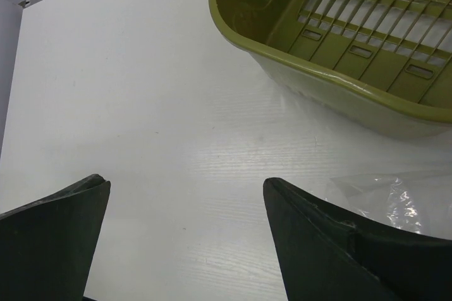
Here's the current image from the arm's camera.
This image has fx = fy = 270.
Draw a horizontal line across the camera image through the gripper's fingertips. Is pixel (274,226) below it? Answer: Yes.
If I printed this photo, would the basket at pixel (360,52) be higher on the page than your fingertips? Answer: Yes.
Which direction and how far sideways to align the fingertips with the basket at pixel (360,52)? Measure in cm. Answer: I'd say 20.8 centimeters right.
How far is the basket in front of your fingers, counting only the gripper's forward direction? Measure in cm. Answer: About 21.7 centimeters along the axis.
